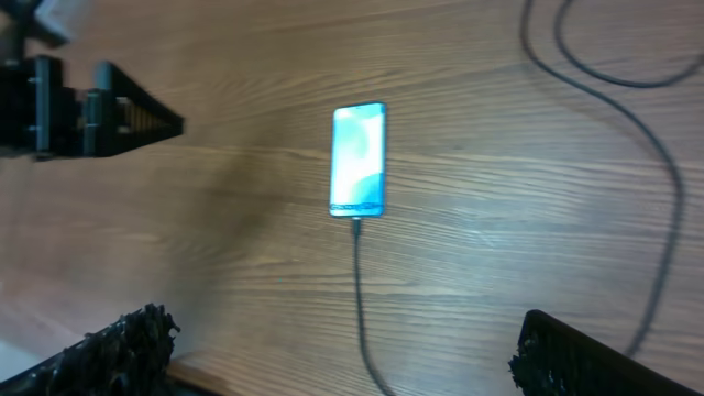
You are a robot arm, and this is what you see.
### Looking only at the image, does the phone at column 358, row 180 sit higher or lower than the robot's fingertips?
The phone at column 358, row 180 is higher in the image.

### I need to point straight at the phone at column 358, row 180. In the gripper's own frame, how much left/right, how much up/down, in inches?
It's 0.4 inches to the right and 4.3 inches down.

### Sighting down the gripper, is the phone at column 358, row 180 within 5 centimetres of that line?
No.

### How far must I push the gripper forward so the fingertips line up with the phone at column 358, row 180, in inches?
Something like 14.7 inches.

